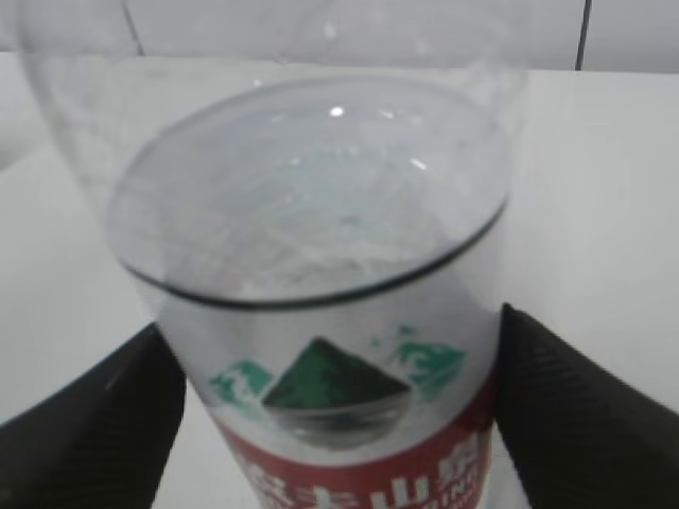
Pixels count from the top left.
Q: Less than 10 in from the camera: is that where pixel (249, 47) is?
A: no
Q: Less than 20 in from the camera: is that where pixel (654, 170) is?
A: yes
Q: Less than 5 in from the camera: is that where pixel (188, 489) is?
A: no
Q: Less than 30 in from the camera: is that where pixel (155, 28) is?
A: yes
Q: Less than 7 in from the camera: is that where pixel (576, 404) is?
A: yes
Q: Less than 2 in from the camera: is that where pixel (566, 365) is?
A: no
